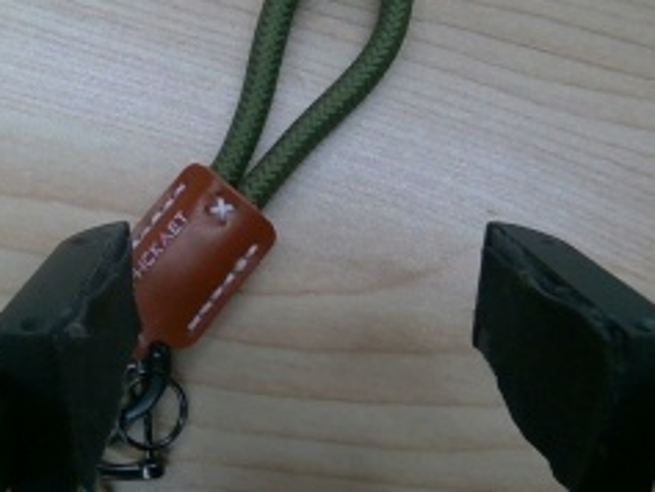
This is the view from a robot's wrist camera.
the spot at 432,70–the spot at 424,327 distance (mm): 58
the spot at 122,123 → the spot at 601,205 length (mm): 108
sensor-to-spot at 178,31 distance (mm): 131
the spot at 396,302 → the spot at 178,31 length (mm): 78
the spot at 567,158 depth (from camera) (mm): 141
the spot at 396,302 z-depth (mm): 135
the spot at 122,123 depth from viewpoint (mm): 129
the spot at 424,327 range from camera (mm): 136
